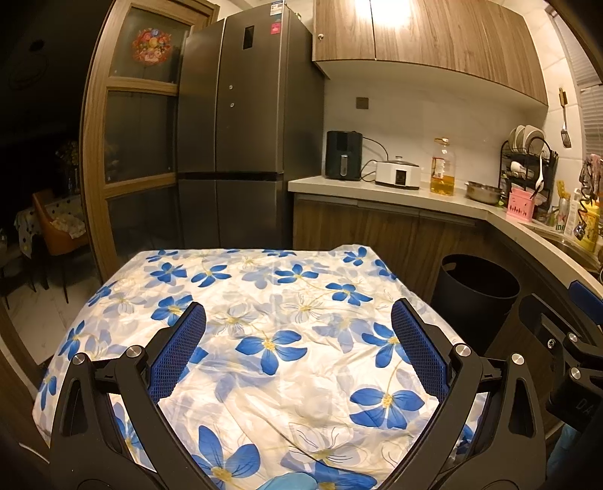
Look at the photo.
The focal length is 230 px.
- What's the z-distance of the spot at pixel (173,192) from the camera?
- around 132.5 cm
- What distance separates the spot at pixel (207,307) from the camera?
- around 39.0 cm
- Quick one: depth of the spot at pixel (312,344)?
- around 33.1 cm
